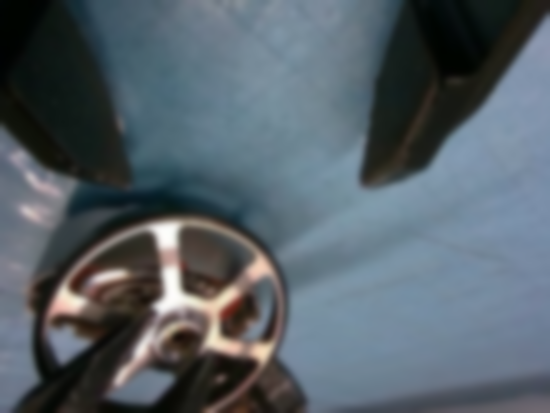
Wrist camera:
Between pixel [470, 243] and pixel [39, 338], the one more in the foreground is pixel [39, 338].
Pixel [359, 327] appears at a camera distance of 254 millimetres.
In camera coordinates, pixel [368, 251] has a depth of 170 millimetres.
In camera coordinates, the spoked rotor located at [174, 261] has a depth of 109 millimetres.
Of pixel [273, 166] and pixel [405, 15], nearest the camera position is pixel [405, 15].
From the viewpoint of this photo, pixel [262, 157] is 119 millimetres away.
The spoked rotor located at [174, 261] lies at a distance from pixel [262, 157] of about 46 millimetres.
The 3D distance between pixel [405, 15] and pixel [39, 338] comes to 131 millimetres.
